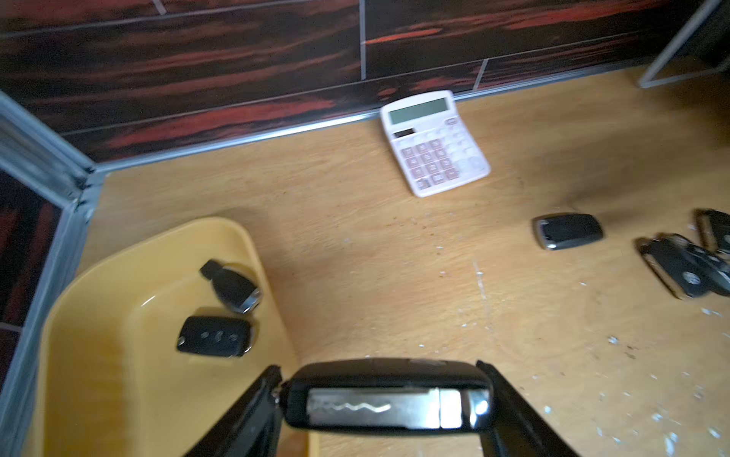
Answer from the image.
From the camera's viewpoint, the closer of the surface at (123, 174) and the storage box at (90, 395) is the storage box at (90, 395).
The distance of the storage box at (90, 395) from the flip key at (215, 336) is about 96 mm.
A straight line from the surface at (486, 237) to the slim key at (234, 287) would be 298 mm long.
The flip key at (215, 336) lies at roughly 246 mm from the camera.
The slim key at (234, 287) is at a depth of 270 mm.
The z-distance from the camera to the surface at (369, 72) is 419 mm.
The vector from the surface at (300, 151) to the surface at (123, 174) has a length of 259 mm.
